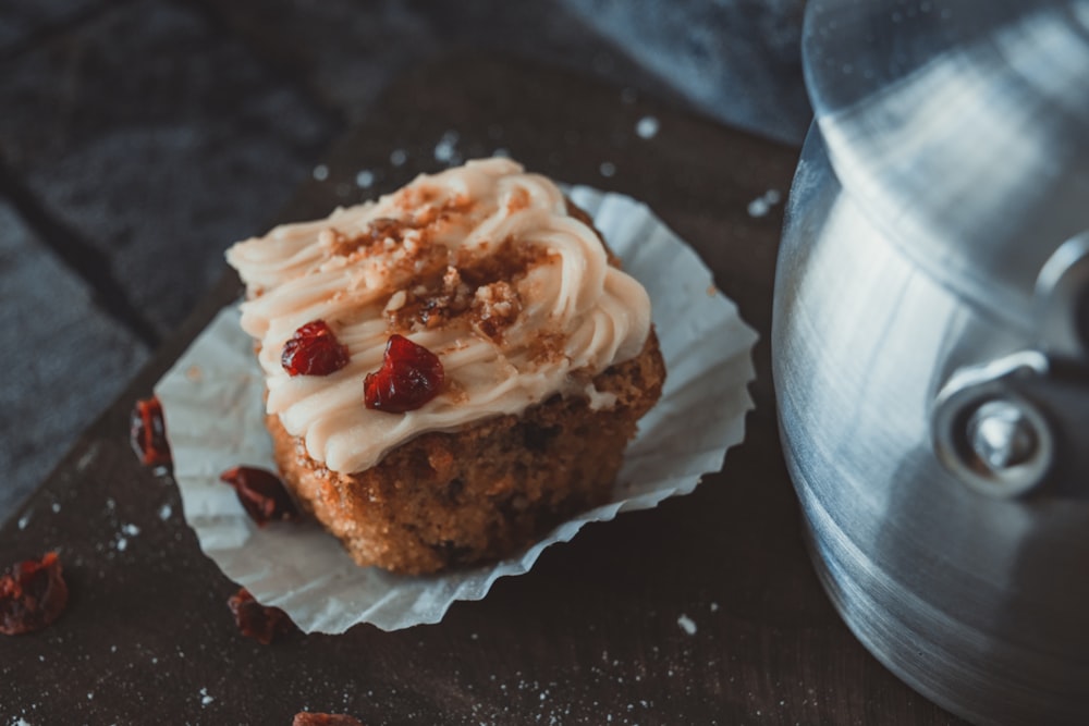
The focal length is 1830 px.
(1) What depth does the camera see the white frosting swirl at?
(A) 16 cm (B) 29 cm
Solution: (B) 29 cm
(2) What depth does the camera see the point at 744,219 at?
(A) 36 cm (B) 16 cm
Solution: (A) 36 cm
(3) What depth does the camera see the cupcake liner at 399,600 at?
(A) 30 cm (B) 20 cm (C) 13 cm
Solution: (A) 30 cm
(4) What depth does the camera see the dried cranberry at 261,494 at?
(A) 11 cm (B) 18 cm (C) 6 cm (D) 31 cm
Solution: (D) 31 cm
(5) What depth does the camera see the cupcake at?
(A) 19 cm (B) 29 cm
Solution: (B) 29 cm
